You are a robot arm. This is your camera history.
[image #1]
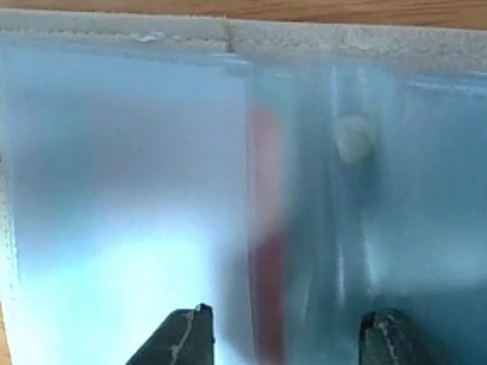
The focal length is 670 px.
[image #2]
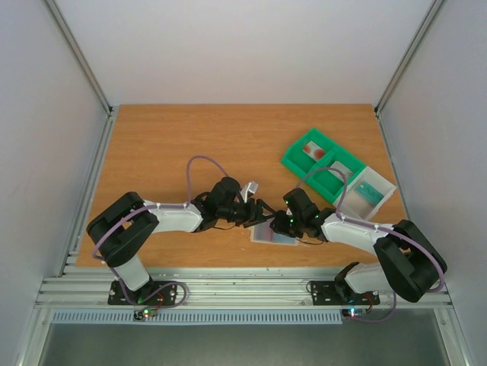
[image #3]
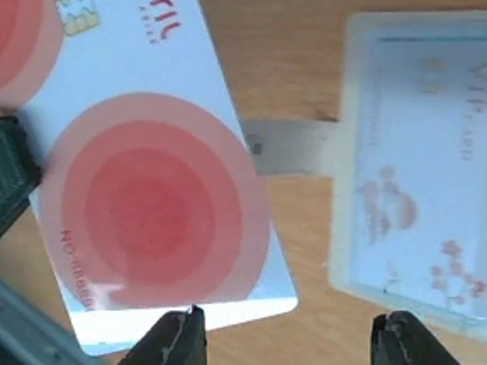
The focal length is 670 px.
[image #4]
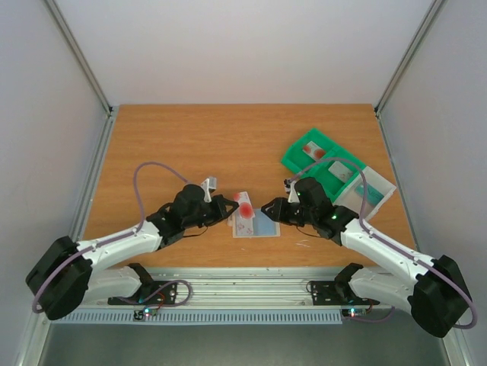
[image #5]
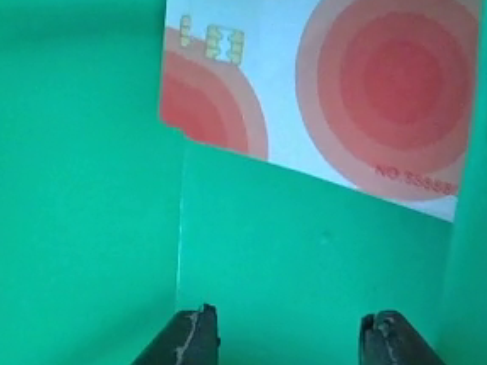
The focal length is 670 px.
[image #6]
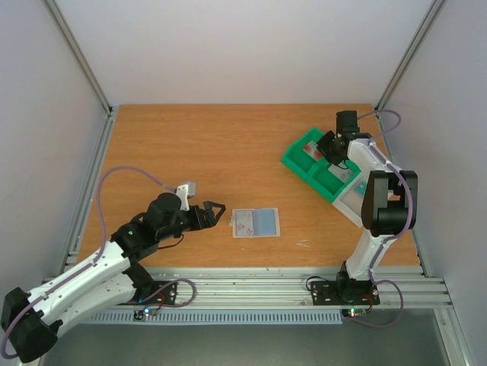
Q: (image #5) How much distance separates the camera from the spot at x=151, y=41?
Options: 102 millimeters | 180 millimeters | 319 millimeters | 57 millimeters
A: 180 millimeters
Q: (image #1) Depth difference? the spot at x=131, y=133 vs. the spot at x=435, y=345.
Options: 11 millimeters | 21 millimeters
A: 21 millimeters
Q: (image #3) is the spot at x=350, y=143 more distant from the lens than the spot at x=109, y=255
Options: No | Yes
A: Yes
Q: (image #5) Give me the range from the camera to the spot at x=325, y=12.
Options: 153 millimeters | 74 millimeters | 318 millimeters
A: 153 millimeters
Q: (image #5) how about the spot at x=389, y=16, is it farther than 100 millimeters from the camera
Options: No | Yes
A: Yes
